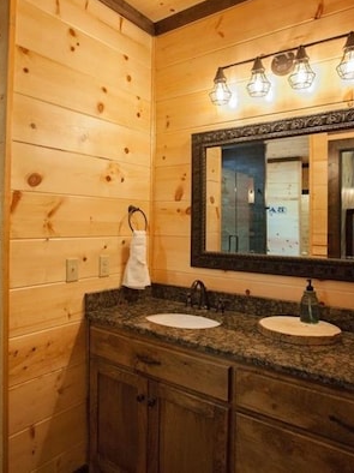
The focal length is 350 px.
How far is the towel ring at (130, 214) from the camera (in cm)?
209.8
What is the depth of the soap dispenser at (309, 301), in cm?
154.6
